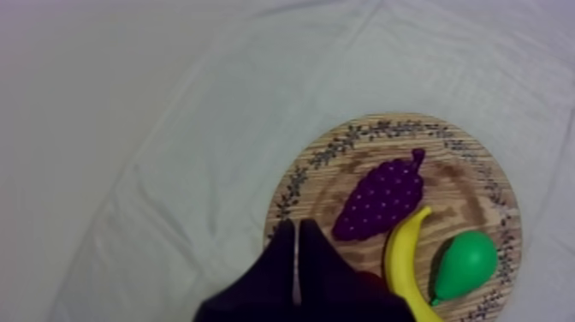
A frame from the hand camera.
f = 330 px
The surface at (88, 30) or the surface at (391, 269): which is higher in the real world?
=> The surface at (88, 30).
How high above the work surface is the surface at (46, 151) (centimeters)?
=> About 15.3 cm.
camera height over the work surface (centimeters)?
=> About 41.3 cm.
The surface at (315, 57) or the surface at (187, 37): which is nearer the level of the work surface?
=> The surface at (315, 57).
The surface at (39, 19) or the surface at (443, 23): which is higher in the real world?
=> The surface at (39, 19).
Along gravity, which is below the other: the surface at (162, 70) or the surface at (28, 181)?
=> The surface at (162, 70).
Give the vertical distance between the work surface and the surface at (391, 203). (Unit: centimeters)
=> About 5.0 cm.
